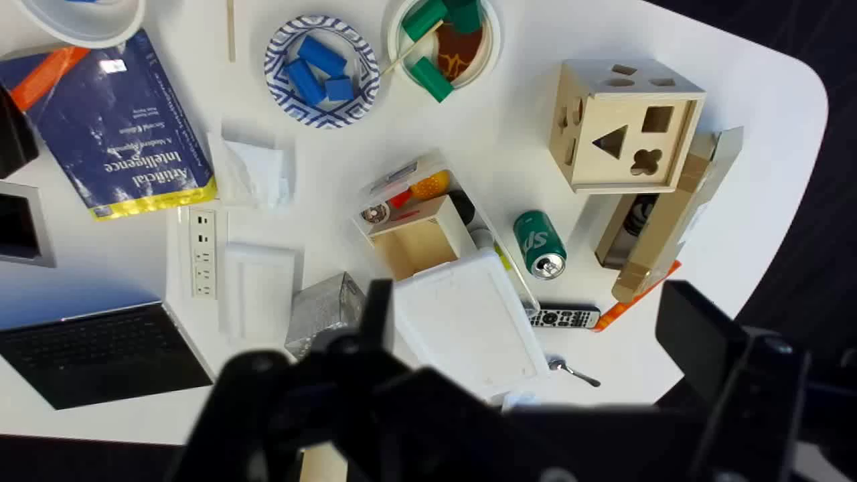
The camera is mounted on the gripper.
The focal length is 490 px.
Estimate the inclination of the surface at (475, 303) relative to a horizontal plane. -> about 0°
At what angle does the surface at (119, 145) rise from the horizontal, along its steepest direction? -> about 1°
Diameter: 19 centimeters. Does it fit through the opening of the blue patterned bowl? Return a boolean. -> false
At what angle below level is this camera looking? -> about 55°
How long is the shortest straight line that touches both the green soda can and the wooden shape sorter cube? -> about 11 centimeters
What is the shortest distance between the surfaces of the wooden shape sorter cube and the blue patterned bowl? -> about 26 centimeters
